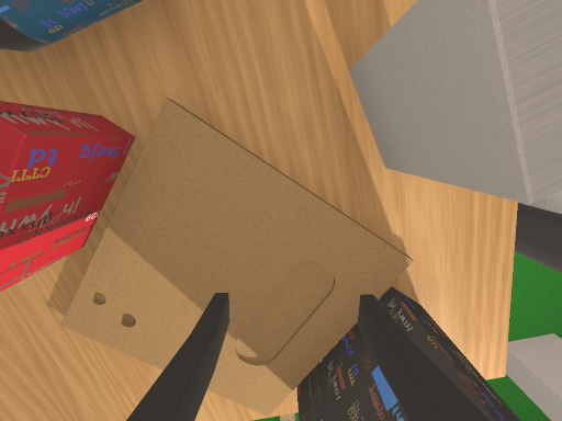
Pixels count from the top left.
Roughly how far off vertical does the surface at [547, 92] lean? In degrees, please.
90
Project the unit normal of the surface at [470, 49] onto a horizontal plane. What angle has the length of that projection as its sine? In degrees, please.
90
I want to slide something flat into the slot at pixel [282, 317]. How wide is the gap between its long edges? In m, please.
0.040
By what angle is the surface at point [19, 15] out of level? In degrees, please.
62
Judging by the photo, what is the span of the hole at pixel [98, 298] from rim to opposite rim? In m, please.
0.012
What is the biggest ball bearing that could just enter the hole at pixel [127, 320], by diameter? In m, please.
0.014
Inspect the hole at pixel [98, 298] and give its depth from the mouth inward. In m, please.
0.005
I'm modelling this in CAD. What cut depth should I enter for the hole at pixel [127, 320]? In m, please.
0.005
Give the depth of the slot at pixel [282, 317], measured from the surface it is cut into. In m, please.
0.004
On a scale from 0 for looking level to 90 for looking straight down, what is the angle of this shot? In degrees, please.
73
